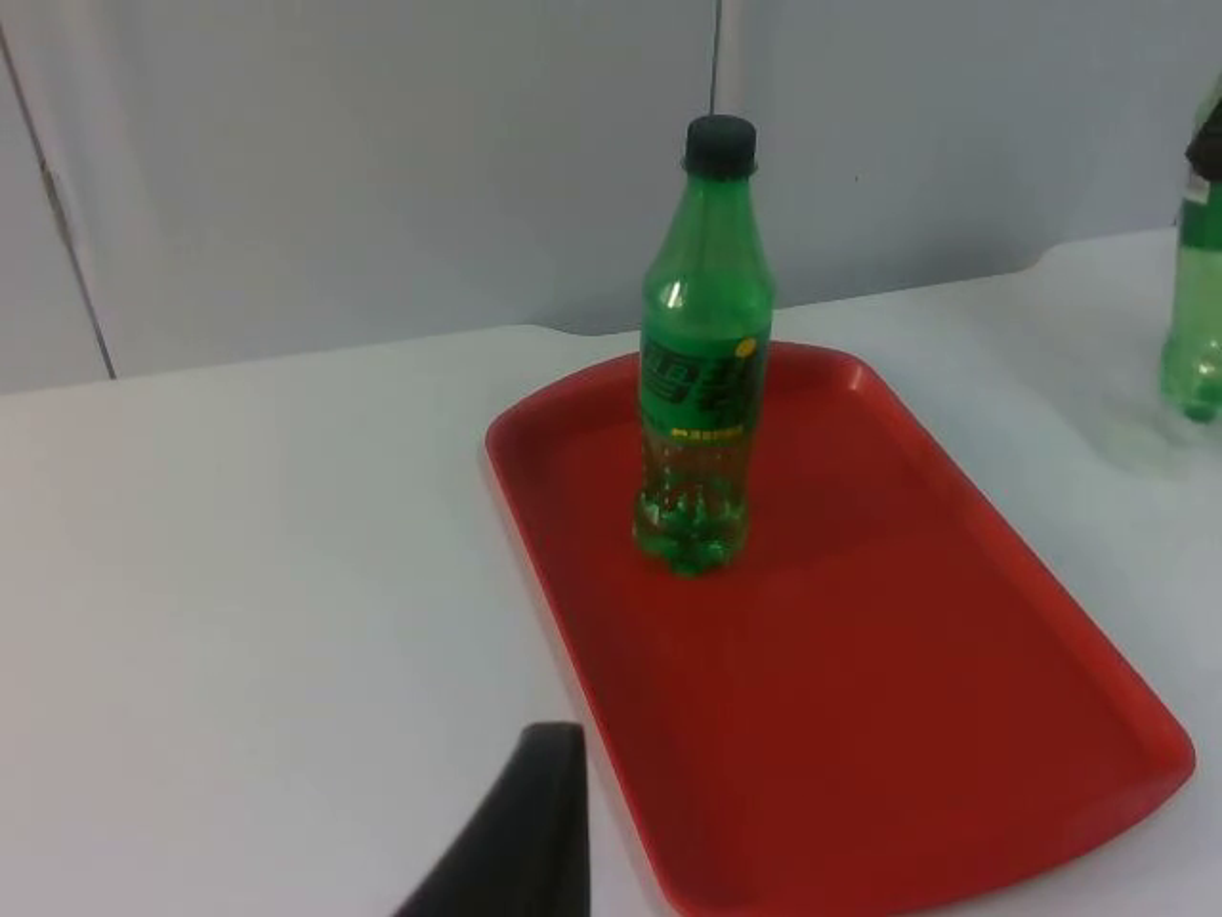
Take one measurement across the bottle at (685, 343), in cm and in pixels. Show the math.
True size ≈ 5.8 cm
Edges: (641, 341), (767, 347)
Size in pixels = √((767 - 641)² + (347 - 341)²) = 126 px
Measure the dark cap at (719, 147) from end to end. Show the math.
True size ≈ 2.8 cm
Edges: (686, 147), (755, 147)
Size in pixels = 755 - 686 = 69 px
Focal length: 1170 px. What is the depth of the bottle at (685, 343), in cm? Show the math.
Depth = focal length × true size / size in pixels = 1170 × 5.8 / 126 = 53.9 cm
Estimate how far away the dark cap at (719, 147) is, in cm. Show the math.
Depth = focal length × true size / size in pixels = 1170 × 2.8 / 69 = 47.5 cm
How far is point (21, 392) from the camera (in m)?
0.735
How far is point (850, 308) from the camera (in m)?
0.831
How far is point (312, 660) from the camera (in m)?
0.575
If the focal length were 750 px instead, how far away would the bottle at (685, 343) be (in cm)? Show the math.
Depth = focal length × true size / size in pixels = 750 × 5.8 / 126 = 34.5 cm
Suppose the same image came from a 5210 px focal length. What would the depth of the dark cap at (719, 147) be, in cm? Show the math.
Depth = focal length × true size / size in pixels = 5210 × 2.8 / 69 = 211.4 cm
